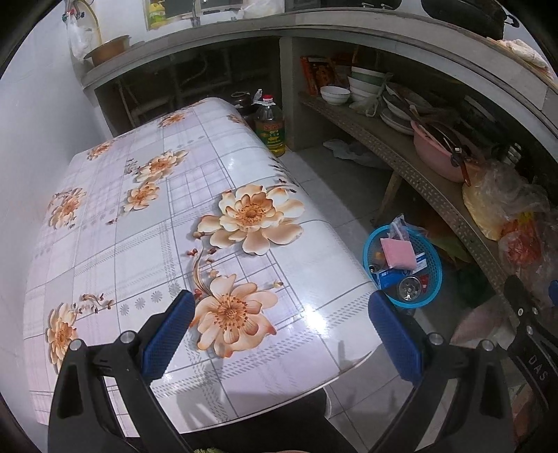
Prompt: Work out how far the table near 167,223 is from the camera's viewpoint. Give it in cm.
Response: 26.1 centimetres

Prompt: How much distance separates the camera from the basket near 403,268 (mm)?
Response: 474 millimetres

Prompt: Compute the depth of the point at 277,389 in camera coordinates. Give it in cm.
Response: 14.9 centimetres

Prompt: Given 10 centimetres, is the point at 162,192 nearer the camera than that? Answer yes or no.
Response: No

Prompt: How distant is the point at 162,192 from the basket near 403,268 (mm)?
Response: 548 millimetres

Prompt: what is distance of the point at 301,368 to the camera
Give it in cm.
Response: 15.9 centimetres

